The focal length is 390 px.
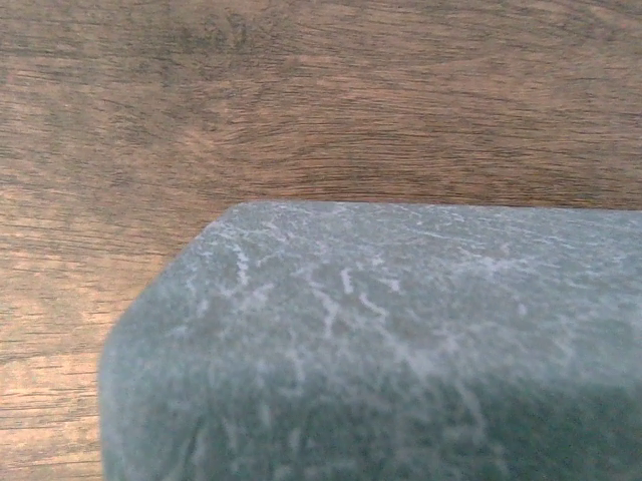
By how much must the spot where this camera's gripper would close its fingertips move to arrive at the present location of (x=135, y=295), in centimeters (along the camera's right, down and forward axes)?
(-5.7, -2.0, 2.1)

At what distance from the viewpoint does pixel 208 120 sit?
4.20 inches

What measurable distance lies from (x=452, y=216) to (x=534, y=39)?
6.3cm

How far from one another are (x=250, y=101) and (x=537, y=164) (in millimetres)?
82

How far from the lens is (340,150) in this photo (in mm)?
109

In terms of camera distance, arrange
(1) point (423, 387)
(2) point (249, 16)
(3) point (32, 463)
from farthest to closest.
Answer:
1. (3) point (32, 463)
2. (2) point (249, 16)
3. (1) point (423, 387)

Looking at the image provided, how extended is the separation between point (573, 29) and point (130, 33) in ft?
0.385

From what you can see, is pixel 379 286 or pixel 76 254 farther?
pixel 76 254

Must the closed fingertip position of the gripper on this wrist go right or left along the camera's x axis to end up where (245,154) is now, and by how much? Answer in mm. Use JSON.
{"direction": "left", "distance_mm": 23}

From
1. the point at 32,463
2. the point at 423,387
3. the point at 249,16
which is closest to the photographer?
the point at 423,387

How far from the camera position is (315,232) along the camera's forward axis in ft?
0.211

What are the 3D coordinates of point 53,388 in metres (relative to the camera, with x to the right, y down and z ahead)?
(-0.085, 0.045, 0.121)

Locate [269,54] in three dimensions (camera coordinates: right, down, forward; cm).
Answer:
(-1.5, -5.0, 10.4)

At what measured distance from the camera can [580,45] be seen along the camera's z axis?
0.104 meters

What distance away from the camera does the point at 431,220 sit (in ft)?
0.244

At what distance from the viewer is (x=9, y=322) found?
0.383 ft

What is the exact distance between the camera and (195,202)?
0.111 metres

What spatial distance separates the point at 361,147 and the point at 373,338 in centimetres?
8.4

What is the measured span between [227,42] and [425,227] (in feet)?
0.246

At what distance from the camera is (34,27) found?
10.2cm

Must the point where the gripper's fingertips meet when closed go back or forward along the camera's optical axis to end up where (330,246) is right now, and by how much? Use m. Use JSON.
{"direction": "back", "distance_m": 0.038}

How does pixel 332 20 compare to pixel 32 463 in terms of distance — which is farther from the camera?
pixel 32 463

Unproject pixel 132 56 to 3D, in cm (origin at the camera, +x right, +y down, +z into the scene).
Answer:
(-5.1, -5.0, 10.3)

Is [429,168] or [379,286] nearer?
[379,286]

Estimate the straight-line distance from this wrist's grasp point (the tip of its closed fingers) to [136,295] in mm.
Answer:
63

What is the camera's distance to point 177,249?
0.113 m
